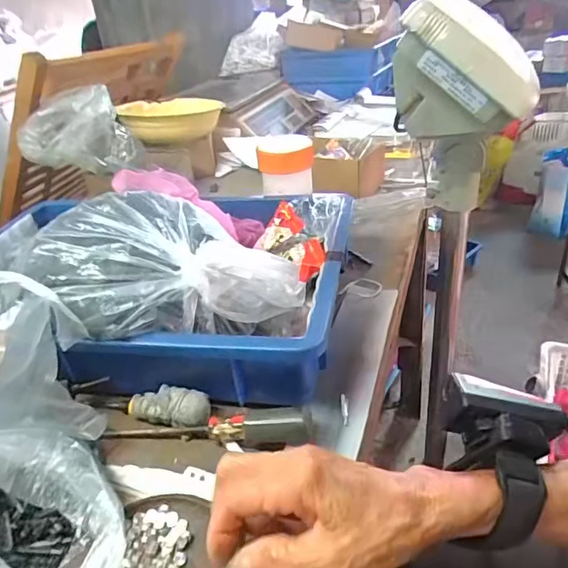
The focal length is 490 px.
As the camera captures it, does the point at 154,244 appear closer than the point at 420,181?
Yes

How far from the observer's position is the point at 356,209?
2.240 feet

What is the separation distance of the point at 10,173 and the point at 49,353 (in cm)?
69.4

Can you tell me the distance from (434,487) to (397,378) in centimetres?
95.2

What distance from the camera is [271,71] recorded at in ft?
4.506

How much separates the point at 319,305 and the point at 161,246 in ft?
0.456

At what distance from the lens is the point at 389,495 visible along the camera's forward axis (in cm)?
25.6

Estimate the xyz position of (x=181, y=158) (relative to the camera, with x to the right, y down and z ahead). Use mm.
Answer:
(-179, -218, 840)

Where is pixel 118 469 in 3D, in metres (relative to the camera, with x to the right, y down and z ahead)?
(-0.123, 0.137, 0.370)

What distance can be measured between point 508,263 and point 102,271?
5.902 feet

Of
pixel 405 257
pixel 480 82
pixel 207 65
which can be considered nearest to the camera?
pixel 480 82

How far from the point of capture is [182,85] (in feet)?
4.212

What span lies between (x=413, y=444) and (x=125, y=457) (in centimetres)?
89.7

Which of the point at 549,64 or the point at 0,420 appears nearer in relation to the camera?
the point at 0,420

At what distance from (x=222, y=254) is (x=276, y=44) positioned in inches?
45.23

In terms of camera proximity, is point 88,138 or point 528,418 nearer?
point 528,418

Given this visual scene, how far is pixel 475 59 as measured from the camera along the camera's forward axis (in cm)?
45.8

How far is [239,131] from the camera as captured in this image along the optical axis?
37.70 inches

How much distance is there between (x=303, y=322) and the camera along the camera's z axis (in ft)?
1.517

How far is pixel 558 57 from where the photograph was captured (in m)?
2.251

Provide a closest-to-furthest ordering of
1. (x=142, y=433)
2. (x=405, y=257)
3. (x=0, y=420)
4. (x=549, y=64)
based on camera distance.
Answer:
(x=0, y=420) → (x=142, y=433) → (x=405, y=257) → (x=549, y=64)

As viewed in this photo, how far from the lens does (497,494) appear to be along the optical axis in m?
0.267

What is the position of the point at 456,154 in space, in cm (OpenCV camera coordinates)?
(22.0, -16.4, 61.4)
